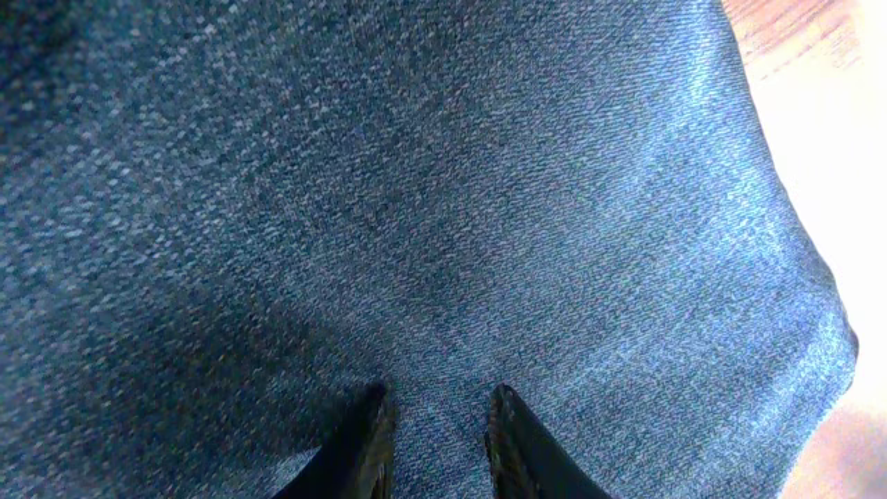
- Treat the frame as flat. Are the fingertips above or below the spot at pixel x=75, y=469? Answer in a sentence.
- In the frame, the fingertips are above the spot at pixel x=75, y=469.
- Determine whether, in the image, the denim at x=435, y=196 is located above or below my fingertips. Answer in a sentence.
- In the image, the denim at x=435, y=196 is above the fingertips.
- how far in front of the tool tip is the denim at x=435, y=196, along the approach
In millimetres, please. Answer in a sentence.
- Depth-wise, along the approach, the denim at x=435, y=196 lies in front of the fingers by 10 millimetres.
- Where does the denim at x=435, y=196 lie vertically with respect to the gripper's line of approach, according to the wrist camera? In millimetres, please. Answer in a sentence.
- In the wrist view, the vertical jog that puts the tool tip in line with the denim at x=435, y=196 is 44 millimetres up.
